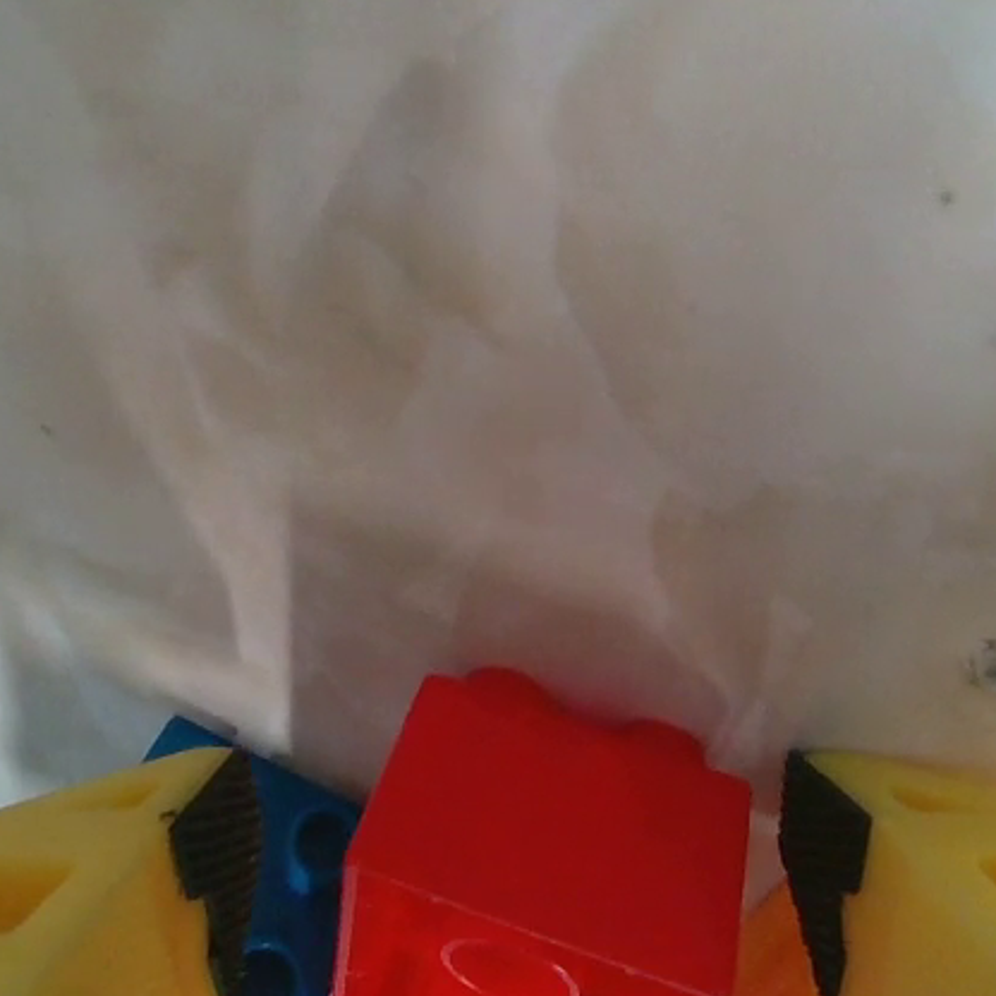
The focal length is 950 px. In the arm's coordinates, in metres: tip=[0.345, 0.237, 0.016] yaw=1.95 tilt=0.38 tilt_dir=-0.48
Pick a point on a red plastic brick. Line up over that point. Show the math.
Red plastic brick: at (544, 836)
Going straight down, the gripper lands at: (526, 794)
Offset right in the picture: about 0.005 m
Offset up in the picture: about 0.014 m (measured parallel to the ground, though from here the point appears below the landing spot)
Picture right, in the arm's axes = (cos(yaw), sin(yaw)) = (cos(1.95), sin(1.95)) = (-0.370, 0.929)
Picture up, in the arm's axes = (-sin(yaw), cos(yaw)) = (-0.929, -0.370)
Move = offset right * picture right + offset up * picture up = 0.005 * (-0.370, 0.929) + 0.014 * (-0.929, -0.370) = (-0.015, -0.001) m
Goal = tip + move = (0.345, 0.237) + (-0.015, -0.001) = (0.330, 0.236) m
Length of the move = sqrt((-0.015)^2 + (-0.001)^2) = 0.015 m
Lined up before moving (within 0.02 m)? 0.015 < 0.02, so yes
